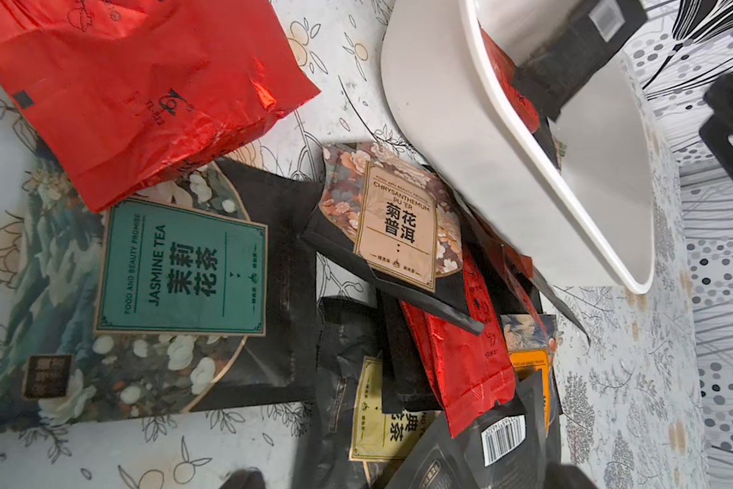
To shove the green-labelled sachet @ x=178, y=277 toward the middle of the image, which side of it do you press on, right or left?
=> Left
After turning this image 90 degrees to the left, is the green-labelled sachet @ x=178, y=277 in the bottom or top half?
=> Bottom
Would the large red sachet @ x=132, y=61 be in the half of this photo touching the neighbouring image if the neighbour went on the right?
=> No
